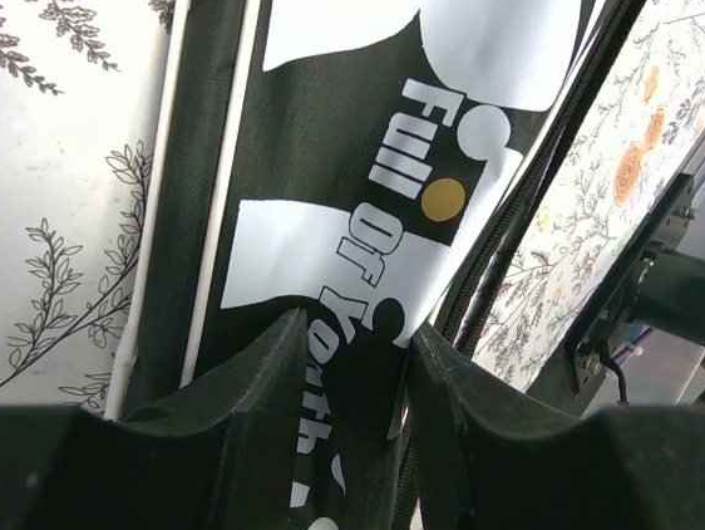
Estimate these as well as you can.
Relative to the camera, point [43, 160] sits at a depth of 10.0 cm.
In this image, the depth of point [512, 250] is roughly 23.9 cm.
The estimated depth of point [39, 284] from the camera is 10.7 cm.
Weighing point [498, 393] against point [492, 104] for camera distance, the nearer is point [498, 393].
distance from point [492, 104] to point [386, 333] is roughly 6.6 cm
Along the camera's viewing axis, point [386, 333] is 13.8 cm out.
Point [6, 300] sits 10.4 cm from the camera.
